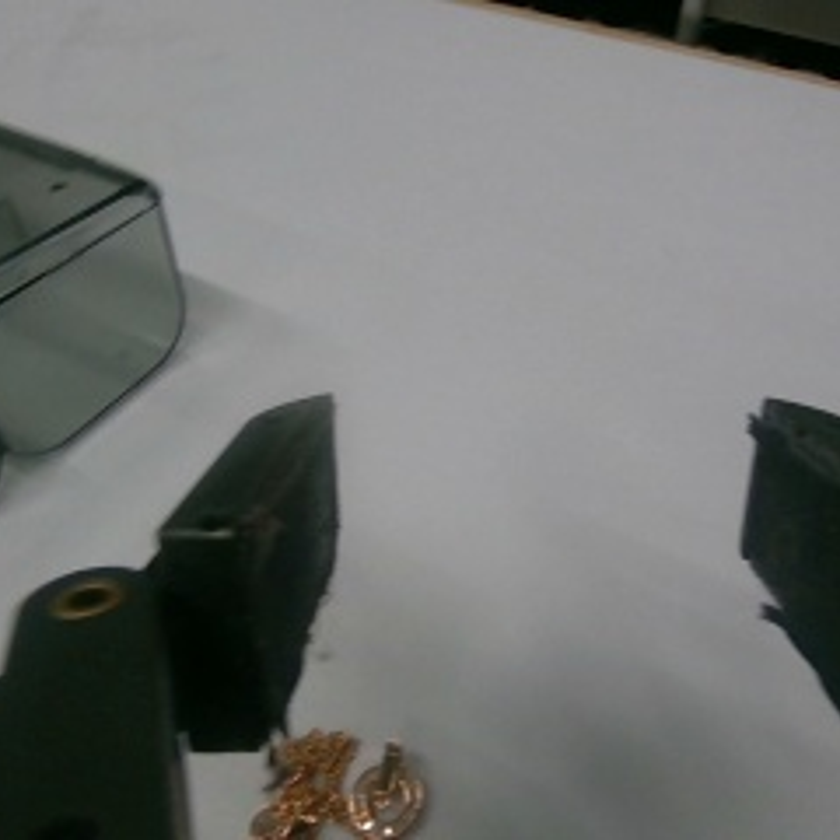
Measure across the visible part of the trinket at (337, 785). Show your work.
Real span ≈ 2.7 cm
Edges: (271, 785), (421, 785)
Apparent span = 421 - 271 = 150 px
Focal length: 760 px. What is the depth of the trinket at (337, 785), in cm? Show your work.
Distance = focal length · real span / apparent span = 760 · 2.7 / 150 = 13.7 cm
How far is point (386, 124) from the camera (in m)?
0.317
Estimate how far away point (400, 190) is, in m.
0.280
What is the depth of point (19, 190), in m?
0.206
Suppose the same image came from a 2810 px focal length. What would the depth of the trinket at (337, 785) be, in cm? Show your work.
Distance = focal length · real span / apparent span = 2810 · 2.7 / 150 = 50.6 cm
